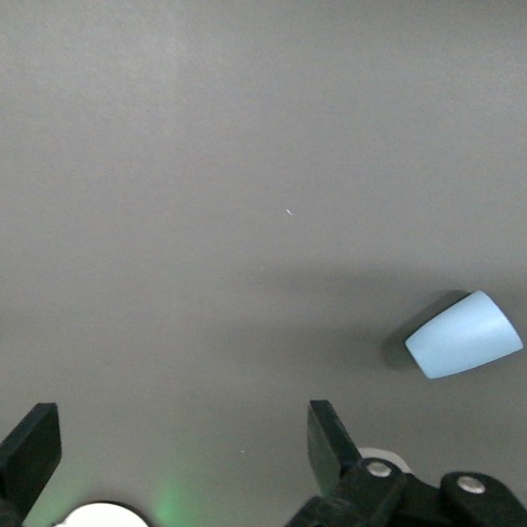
Measure the sideways offset of the cup at x=464, y=335 from the jaws. (Unit: m) Use signs: + is right.
0.302
how far do the fingers have to go forward to get to the cup at x=464, y=335
(Unit: m)
0.321
